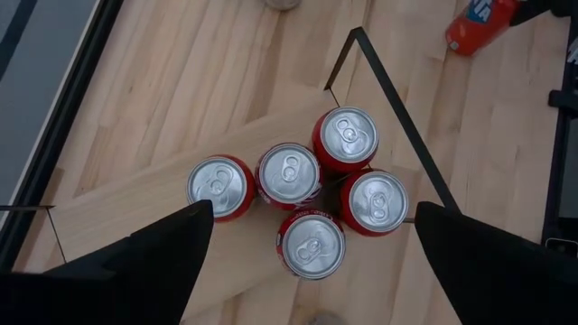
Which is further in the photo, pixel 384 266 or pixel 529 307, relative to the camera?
pixel 384 266

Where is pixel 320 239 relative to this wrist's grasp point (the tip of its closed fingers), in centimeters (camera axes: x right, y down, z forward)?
(1.5, 4.6, 14.7)

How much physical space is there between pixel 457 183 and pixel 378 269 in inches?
6.95

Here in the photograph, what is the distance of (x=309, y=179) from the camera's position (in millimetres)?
265

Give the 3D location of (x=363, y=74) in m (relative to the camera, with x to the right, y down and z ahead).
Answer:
(0.115, -0.144, 0.462)

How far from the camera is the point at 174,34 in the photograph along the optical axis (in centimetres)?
46.0

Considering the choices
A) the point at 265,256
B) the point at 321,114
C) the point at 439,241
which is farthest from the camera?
the point at 321,114

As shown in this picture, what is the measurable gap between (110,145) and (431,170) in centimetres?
42.8

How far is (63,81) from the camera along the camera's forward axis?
432 mm

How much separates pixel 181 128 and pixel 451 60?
441 millimetres

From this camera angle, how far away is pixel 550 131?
457 millimetres

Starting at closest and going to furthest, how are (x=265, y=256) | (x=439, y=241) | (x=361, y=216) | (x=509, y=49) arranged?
(x=439, y=241) → (x=361, y=216) → (x=265, y=256) → (x=509, y=49)

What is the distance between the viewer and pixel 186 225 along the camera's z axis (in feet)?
0.28

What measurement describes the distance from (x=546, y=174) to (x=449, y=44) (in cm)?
25.3

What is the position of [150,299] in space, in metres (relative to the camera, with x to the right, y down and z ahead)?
(-0.033, 0.031, 0.068)

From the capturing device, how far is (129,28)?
0.46 metres

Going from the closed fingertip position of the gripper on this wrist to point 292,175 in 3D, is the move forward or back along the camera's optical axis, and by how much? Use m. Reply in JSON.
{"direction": "forward", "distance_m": 0.155}

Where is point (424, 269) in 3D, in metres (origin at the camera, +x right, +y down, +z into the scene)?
(0.191, 0.150, 0.418)

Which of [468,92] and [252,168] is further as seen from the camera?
[468,92]

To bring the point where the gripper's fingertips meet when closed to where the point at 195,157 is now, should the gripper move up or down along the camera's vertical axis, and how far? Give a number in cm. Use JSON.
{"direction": "up", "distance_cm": 2.9}

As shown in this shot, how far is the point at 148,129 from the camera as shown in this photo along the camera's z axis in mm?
435

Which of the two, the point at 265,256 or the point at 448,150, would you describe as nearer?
the point at 265,256

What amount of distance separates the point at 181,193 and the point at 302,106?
0.20 metres

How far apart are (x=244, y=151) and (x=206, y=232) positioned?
0.30 meters

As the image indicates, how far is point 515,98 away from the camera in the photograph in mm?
463

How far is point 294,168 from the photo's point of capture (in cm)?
26.6

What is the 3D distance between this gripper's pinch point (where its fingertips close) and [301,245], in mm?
153
